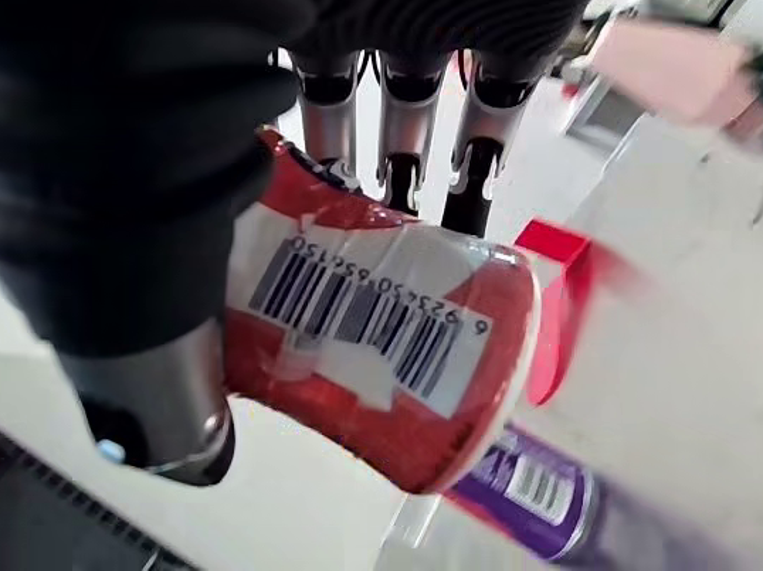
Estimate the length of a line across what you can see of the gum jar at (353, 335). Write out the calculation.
Physical size ≈ 5.3 cm
Edges: (308, 426), (411, 219)
Apparent size = sqrt((411 - 308)^2 + (426 - 219)^2) = 231 px
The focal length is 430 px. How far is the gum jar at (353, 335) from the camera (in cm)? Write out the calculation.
Depth = focal length * physical size / apparent size = 430 * 5.3 / 231 = 9.9 cm
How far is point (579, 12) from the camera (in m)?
0.09
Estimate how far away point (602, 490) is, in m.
0.26
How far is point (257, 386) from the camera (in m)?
0.10
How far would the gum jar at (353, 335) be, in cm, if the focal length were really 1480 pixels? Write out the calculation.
Depth = focal length * physical size / apparent size = 1480 * 5.3 / 231 = 34.0 cm
